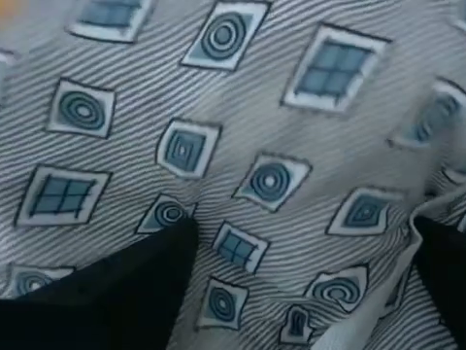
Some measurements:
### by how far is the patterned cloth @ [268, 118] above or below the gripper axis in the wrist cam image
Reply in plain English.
In the eye-in-hand camera, the up/down gap between the gripper's aim and the patterned cloth @ [268, 118] is 3.9 cm up.

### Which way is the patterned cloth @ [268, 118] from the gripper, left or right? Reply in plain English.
The side of the gripper that the patterned cloth @ [268, 118] is on is the left.

